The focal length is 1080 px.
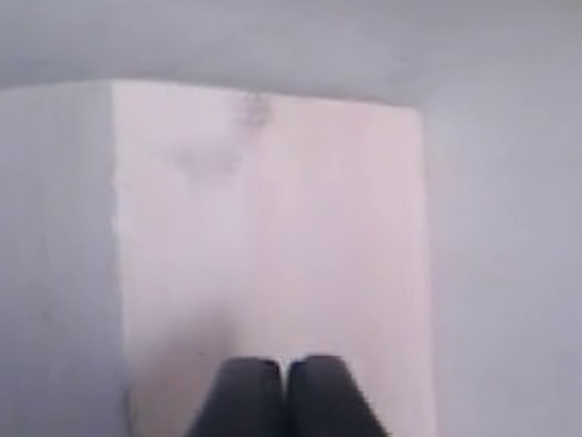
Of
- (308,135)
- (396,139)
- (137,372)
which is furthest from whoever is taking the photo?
(396,139)

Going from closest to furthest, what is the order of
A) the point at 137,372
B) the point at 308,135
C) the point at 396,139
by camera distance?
1. the point at 137,372
2. the point at 308,135
3. the point at 396,139

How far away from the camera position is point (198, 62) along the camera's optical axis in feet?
0.721

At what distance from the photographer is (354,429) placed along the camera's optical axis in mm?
100

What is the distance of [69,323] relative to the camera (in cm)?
13.4

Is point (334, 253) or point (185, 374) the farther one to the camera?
point (334, 253)

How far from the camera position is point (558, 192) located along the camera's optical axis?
0.584ft

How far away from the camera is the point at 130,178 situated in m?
0.131

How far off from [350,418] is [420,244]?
93mm

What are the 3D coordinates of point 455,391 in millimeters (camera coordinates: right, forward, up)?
(28, 190, -30)

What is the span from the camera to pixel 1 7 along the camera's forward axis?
0.254 metres

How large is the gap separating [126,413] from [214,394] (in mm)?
26

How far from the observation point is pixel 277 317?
0.154 metres

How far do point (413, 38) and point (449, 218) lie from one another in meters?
0.033

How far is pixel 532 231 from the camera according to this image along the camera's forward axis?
0.181 metres

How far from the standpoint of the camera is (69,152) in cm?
13.3

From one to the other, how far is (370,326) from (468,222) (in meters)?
0.027

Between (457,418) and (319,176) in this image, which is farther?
(457,418)

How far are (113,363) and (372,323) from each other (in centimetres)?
5.7

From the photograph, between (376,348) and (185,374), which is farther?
(376,348)

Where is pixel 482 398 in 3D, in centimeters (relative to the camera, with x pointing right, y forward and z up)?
(3.2, 18.8, -3.0)

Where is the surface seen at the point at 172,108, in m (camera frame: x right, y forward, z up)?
(-0.015, 0.137, 0.014)

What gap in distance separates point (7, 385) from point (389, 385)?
65 mm
